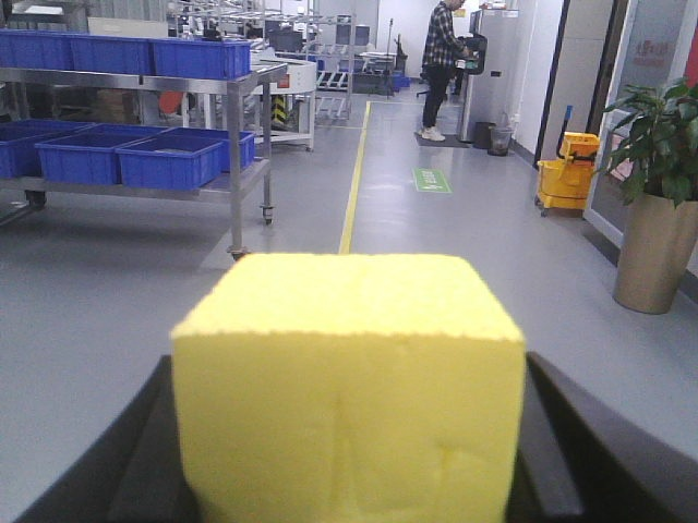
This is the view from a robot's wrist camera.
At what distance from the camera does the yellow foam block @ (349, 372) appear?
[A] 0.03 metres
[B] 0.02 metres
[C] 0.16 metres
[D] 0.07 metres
D
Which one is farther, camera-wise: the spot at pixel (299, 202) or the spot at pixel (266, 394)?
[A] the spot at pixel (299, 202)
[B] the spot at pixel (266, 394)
A
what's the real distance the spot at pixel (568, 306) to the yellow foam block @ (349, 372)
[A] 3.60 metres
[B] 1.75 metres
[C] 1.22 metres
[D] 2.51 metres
D
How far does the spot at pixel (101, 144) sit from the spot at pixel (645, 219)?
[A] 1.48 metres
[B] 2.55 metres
B
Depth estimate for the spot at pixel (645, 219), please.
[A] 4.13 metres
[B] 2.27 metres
B
